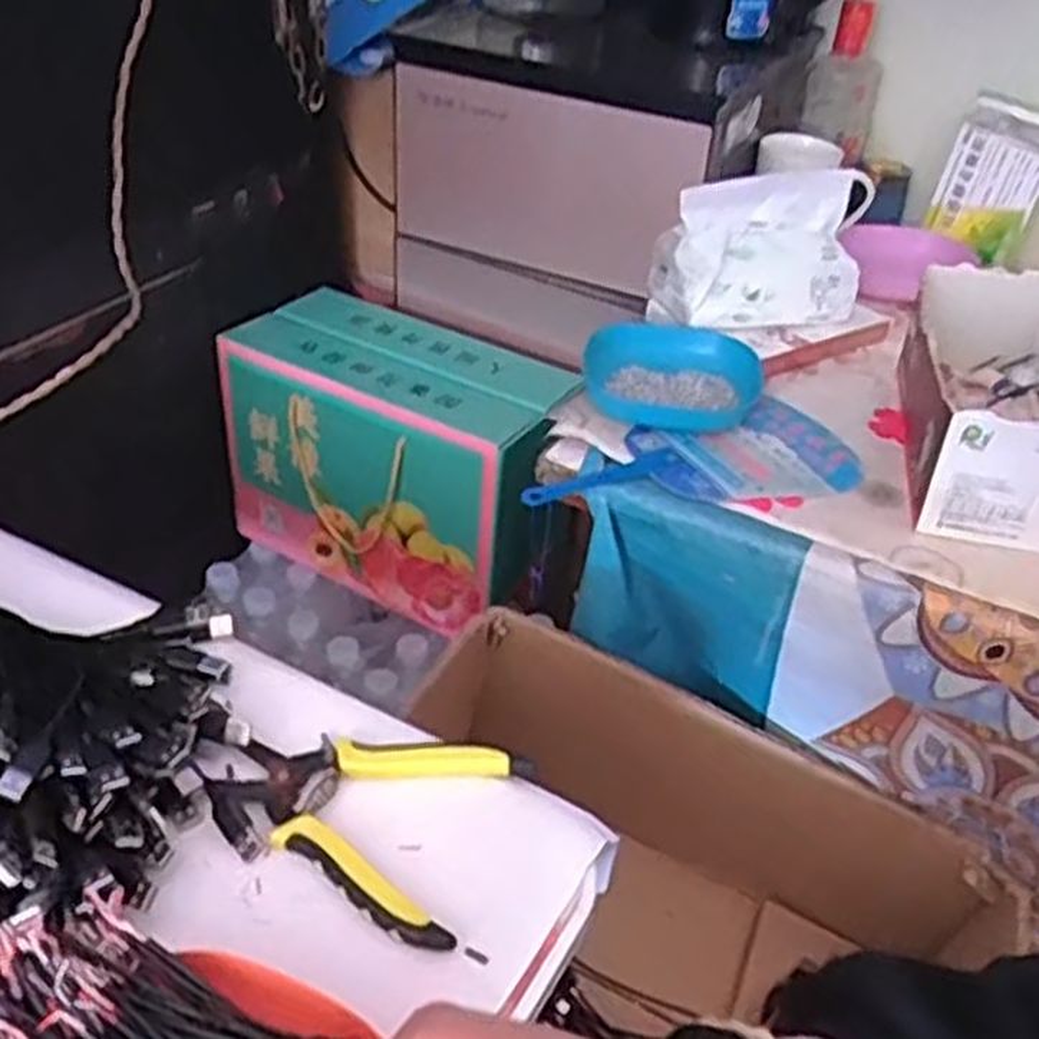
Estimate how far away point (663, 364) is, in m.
0.836
